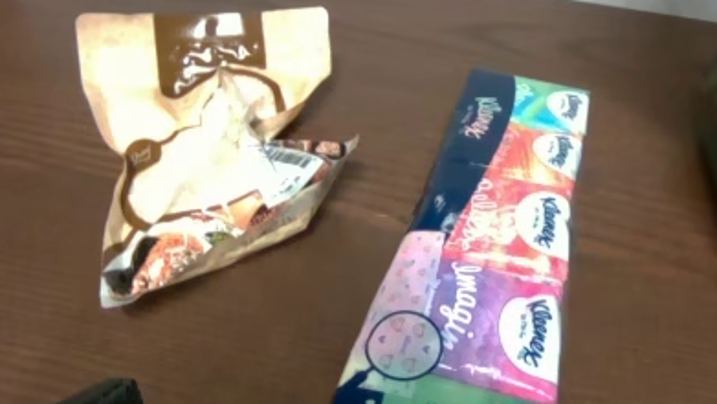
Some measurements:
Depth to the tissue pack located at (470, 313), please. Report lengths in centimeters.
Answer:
21.7 centimeters or so.
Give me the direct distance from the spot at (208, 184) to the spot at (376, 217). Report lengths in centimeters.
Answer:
Just about 9.2 centimeters.
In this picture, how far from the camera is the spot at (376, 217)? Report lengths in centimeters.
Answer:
It's roughly 33.8 centimeters from the lens.
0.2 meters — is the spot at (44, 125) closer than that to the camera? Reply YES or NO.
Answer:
NO
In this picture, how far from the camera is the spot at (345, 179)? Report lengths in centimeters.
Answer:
Approximately 36.2 centimeters.
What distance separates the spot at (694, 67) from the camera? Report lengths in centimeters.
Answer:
Close to 47.2 centimeters.
